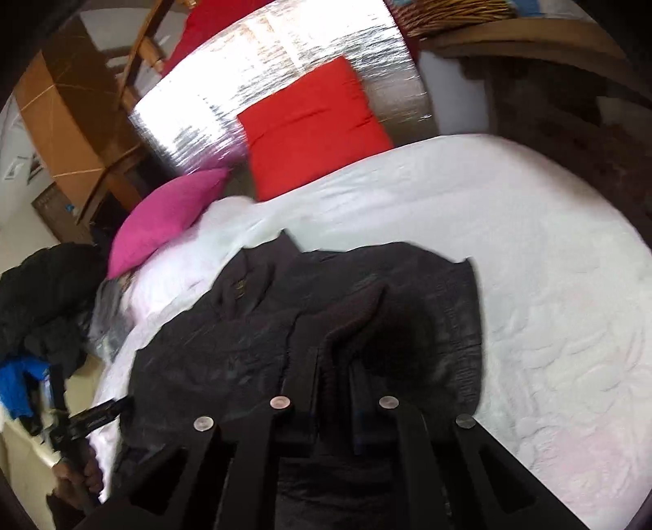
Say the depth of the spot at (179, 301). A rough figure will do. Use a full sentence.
The image puts the spot at (179, 301) at a depth of 0.49 metres.
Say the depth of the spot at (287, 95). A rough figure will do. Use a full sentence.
The image puts the spot at (287, 95) at a depth of 0.60 metres.
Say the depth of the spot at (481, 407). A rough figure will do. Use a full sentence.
The image puts the spot at (481, 407) at a depth of 0.15 metres.
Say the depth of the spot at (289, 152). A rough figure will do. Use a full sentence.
The image puts the spot at (289, 152) at a depth of 0.61 metres.
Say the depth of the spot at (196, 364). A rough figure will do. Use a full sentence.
The image puts the spot at (196, 364) at a depth of 0.23 metres.
